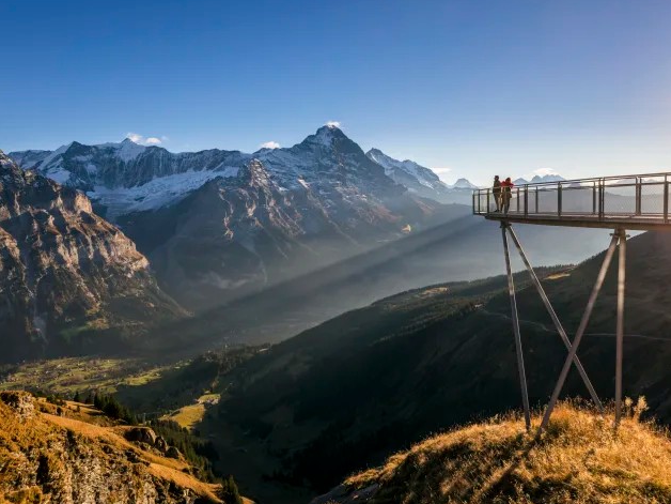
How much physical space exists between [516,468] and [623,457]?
4.23 meters

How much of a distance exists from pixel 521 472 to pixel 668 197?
1357 cm

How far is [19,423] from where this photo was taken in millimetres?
49120

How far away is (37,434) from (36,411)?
11215mm

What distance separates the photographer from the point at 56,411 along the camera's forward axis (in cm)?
7818

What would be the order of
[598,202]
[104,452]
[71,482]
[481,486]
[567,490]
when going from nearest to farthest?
[567,490] < [481,486] < [598,202] < [71,482] < [104,452]

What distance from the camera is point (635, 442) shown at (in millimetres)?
19925

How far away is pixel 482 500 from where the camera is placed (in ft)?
63.1

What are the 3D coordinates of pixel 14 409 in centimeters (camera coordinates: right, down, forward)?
(-3454, 1691, 5071)

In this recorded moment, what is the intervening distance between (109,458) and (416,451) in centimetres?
4817

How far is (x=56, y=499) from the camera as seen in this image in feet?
147

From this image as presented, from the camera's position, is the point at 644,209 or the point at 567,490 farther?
the point at 644,209

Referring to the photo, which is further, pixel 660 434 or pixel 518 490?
pixel 660 434

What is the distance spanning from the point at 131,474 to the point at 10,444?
25.5 m

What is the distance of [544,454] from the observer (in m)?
20.1

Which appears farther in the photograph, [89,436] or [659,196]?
[89,436]

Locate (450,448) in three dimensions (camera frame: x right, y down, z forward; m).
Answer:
(6.72, 11.48, 27.53)

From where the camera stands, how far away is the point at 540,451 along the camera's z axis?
823 inches

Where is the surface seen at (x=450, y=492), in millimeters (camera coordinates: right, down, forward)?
(5359, 11200, 21970)

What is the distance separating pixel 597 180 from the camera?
2505 cm

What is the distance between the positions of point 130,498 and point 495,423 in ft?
172

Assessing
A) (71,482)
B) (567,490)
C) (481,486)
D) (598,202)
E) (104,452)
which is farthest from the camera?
(104,452)

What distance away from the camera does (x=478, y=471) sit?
879 inches
